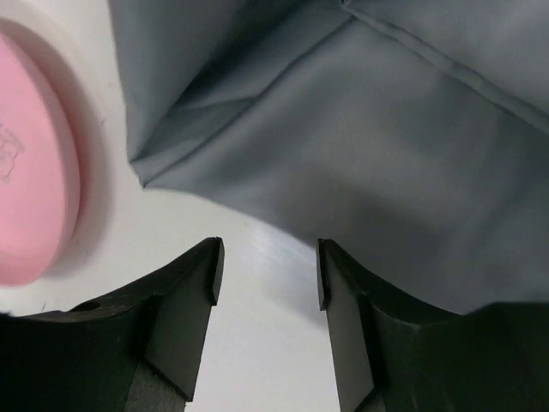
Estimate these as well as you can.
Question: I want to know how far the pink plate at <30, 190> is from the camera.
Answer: About 263 millimeters.

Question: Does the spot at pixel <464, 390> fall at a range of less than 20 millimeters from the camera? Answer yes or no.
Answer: No.

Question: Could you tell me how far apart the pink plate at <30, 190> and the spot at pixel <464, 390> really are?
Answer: About 316 millimeters.

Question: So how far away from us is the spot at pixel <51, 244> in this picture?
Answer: About 268 millimeters.

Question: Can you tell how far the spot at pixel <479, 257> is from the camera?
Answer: About 156 millimeters.

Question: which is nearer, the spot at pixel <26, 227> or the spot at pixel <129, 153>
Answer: The spot at pixel <129, 153>.

